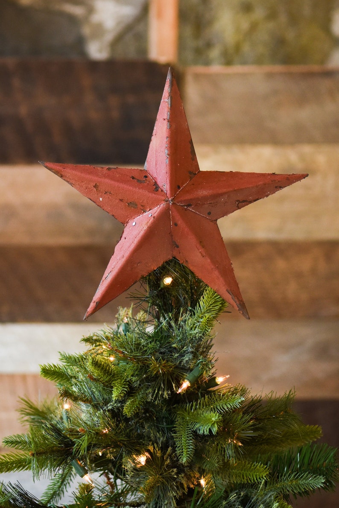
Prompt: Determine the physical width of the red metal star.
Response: 28.0 cm

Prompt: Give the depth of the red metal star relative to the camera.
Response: 61.3 cm

